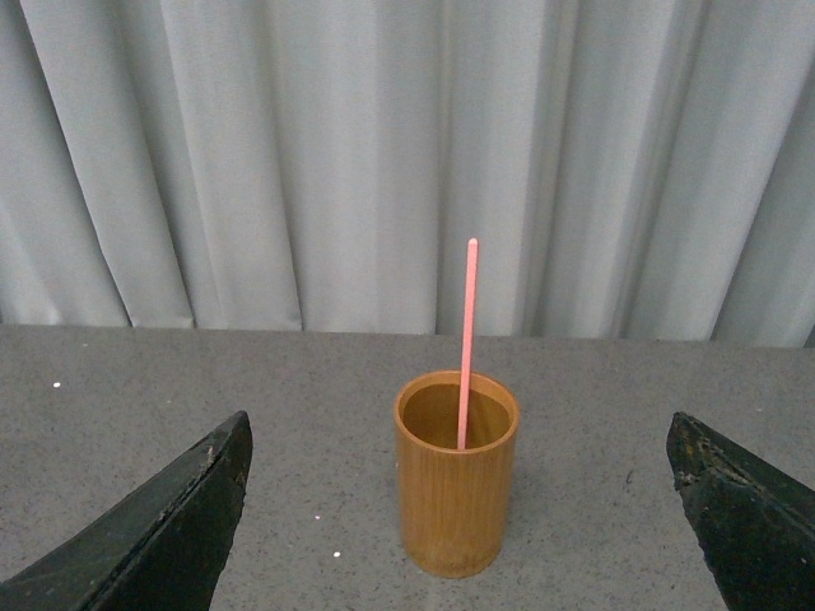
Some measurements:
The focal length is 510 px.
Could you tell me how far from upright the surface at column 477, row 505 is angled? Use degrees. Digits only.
0
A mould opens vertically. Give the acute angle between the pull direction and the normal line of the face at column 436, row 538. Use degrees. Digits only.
89
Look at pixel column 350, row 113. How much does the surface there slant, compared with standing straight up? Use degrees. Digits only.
1
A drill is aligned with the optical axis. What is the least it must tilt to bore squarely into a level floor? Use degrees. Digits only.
60
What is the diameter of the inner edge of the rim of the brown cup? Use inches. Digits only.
3.0
